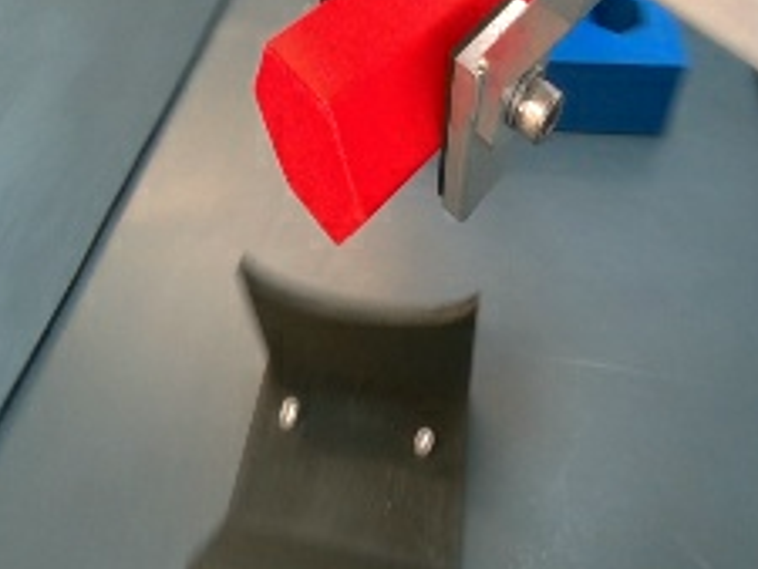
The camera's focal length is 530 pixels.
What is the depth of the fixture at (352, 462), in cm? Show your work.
True size ≈ 11.7 cm
Opposite edges: (247, 445), (463, 480)
Size in the image = √((463 − 247)² + (480 − 445)²) = 219 px
Depth = focal length × true size / size in the image = 530 × 11.7 / 219 = 28.3 cm
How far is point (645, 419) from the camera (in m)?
0.287
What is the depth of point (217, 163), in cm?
40.6
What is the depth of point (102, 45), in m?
0.414
